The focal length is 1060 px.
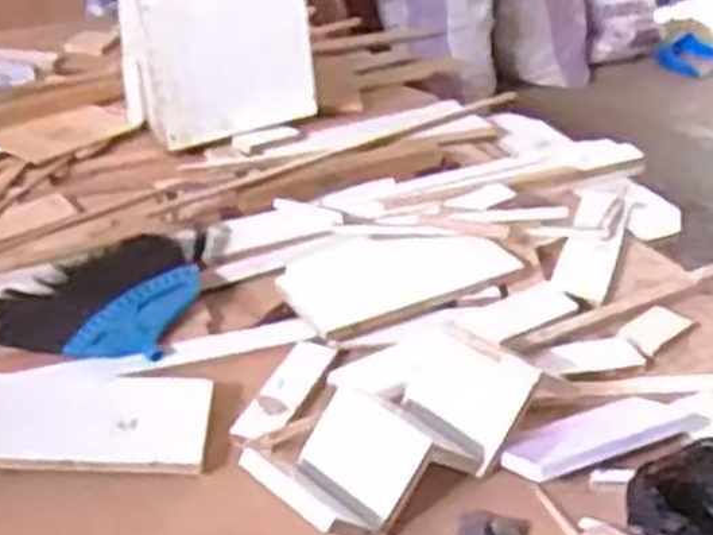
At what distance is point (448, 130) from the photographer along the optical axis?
1822 millimetres

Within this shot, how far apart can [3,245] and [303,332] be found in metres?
0.457

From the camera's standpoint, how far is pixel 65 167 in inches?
67.97

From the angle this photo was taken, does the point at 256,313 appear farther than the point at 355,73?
No

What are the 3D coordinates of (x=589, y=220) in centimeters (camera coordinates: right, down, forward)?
(34.6, -7.0, 162.0)

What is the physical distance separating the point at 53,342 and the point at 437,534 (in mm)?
573

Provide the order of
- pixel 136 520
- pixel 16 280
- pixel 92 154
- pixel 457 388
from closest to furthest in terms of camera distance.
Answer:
pixel 136 520 → pixel 457 388 → pixel 16 280 → pixel 92 154

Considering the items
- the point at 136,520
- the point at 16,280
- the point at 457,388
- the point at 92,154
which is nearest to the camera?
the point at 136,520

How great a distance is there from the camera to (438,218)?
1541 mm

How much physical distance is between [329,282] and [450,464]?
0.366m

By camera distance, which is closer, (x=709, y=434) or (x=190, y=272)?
(x=709, y=434)

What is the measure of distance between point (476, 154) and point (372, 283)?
1.447 ft

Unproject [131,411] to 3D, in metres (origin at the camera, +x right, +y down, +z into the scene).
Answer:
(-0.261, 0.167, 1.214)

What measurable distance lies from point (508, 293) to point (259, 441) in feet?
1.477

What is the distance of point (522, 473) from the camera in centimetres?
118.3

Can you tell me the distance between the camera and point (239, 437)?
4.002 feet

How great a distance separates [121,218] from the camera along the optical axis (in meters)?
1.565

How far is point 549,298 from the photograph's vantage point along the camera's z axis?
147.5 cm

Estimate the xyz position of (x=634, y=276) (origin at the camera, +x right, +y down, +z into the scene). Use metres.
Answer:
(0.389, 0.014, 1.530)

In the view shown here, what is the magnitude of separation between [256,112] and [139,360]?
2.008 feet

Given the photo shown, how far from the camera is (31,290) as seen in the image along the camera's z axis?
141.7 cm

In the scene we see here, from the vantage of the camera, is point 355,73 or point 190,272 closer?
point 190,272

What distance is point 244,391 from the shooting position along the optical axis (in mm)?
1291
